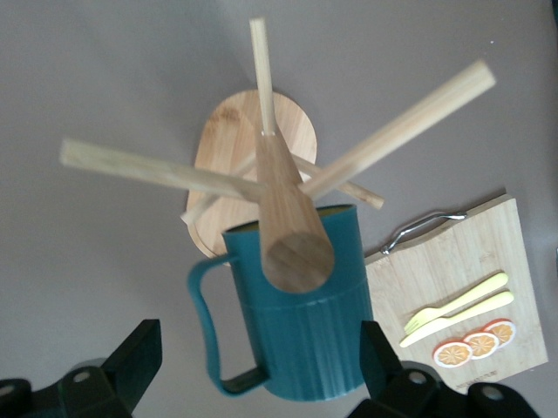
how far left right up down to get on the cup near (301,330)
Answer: right: 20 millimetres and up: 3 millimetres
